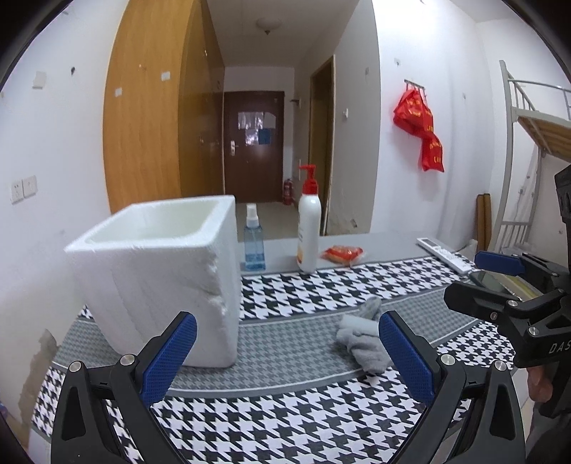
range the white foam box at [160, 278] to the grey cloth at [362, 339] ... 0.223 m
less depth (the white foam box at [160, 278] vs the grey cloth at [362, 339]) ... The white foam box
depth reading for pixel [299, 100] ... 2.870 m
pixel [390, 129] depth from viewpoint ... 1.185 m
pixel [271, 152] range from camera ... 3.545 m
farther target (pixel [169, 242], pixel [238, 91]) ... Pixel [238, 91]
